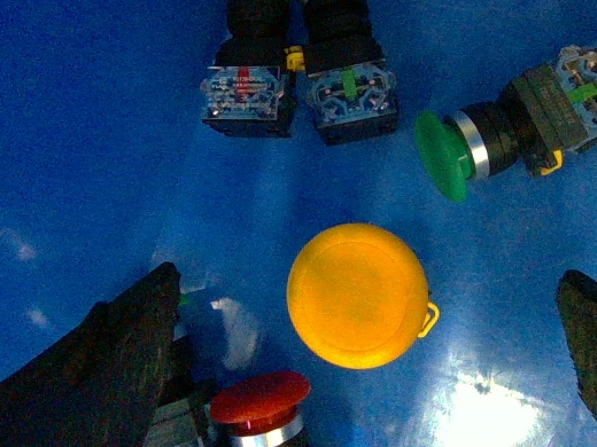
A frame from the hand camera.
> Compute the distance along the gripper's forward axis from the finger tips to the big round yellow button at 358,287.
1.3 cm.
